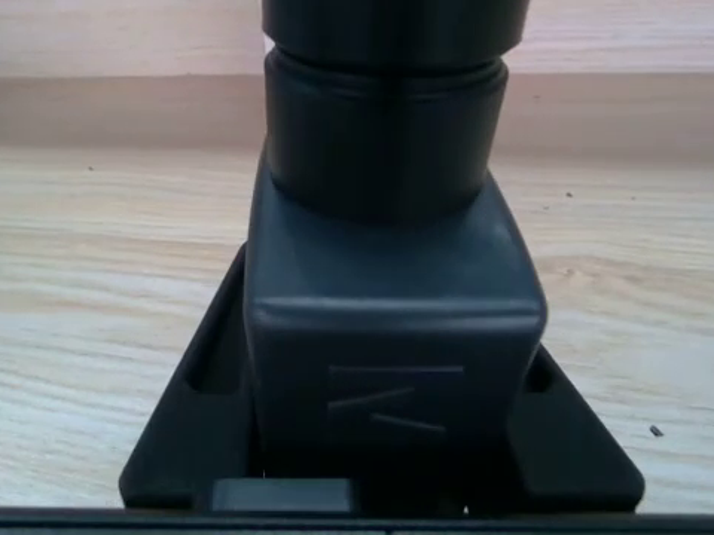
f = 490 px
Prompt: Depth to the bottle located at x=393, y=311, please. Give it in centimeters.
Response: ~5.8 cm

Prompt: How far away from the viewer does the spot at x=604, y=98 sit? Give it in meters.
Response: ~0.311 m

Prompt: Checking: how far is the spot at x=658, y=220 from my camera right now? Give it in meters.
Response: ~0.222 m

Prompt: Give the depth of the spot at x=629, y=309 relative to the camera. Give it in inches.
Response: ~7.2 in

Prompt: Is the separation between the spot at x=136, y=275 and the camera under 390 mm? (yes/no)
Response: Yes

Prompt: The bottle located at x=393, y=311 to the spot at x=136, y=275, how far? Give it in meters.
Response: ~0.179 m

